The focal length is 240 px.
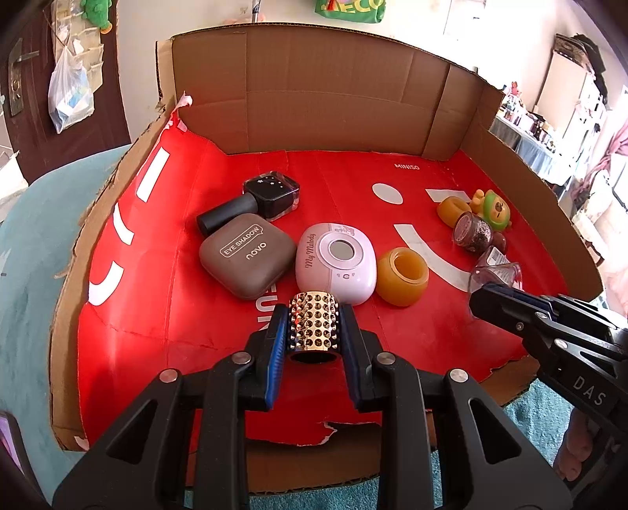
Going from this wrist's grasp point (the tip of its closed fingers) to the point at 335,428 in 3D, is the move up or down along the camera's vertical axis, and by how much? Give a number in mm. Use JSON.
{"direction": "down", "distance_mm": 39}

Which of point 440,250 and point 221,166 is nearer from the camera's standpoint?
point 440,250

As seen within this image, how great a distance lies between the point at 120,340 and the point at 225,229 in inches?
3.44

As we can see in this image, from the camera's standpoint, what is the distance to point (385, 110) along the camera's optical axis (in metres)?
0.222

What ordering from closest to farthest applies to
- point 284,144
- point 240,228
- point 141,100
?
point 240,228 → point 284,144 → point 141,100

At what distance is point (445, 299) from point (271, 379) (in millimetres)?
131

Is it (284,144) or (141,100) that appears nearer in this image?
(284,144)

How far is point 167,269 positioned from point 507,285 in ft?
0.751

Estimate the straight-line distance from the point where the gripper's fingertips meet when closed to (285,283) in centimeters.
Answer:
2.4

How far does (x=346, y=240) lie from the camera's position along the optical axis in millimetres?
135

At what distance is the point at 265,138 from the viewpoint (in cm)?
22.8

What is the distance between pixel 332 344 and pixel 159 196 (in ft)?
0.461

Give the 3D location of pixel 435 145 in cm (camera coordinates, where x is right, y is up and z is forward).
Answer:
(16.1, 13.7, 26.4)

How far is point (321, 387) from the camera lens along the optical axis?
0.106 metres

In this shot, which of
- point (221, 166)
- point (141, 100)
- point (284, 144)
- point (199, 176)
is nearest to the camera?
point (199, 176)

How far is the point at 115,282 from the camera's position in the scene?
3.59 inches

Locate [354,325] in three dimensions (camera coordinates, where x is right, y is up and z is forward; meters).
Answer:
(0.018, -0.032, 0.100)

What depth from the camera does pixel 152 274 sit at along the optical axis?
4.35 inches

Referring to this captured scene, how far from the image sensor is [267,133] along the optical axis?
0.738ft

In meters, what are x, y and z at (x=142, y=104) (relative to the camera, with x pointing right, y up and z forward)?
(-0.891, 0.771, 0.867)

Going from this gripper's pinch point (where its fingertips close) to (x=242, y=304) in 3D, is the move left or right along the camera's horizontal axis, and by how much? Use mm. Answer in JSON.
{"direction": "left", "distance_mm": 38}

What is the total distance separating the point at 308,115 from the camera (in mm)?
218

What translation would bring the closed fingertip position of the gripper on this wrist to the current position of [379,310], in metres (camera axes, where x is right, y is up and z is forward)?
(0.040, -0.001, 0.006)

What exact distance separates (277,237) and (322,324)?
0.060 metres

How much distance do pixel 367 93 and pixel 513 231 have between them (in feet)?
0.713

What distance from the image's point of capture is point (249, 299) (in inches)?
5.03

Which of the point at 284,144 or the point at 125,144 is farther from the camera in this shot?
the point at 125,144
